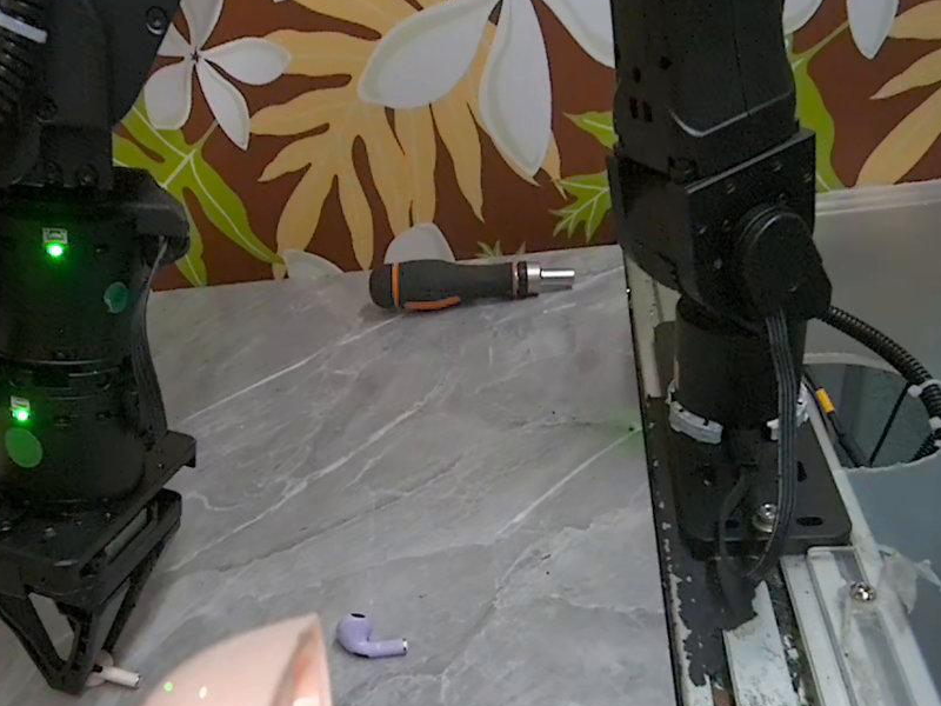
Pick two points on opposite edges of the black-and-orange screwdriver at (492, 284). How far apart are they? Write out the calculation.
Physical span: about 15.2 cm
Opposite edges: (369, 284), (571, 284)
Span in pixels = 571 - 369 = 202 px
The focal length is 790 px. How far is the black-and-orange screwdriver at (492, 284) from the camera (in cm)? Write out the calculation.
Distance = focal length * physical span / span in pixels = 790 * 15.2 / 202 = 59.4 cm
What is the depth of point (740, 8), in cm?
27.0
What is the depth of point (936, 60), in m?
0.574
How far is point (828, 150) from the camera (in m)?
0.621
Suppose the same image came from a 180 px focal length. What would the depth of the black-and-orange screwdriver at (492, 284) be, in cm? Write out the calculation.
Distance = focal length * physical span / span in pixels = 180 * 15.2 / 202 = 13.5 cm
